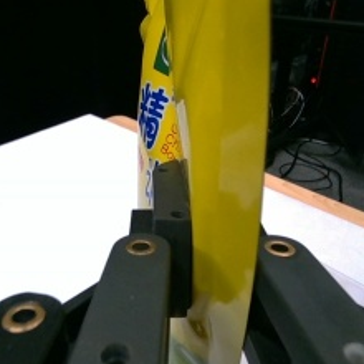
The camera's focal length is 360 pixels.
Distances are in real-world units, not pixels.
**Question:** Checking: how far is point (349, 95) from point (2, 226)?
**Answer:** 1701 millimeters

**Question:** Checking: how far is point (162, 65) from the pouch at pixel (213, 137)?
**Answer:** 76 millimeters

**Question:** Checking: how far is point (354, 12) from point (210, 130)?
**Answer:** 1788 millimeters

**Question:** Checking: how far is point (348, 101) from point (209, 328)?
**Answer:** 1882 millimeters

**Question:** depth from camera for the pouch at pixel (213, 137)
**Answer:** 61 millimeters

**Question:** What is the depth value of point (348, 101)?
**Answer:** 1744 millimeters

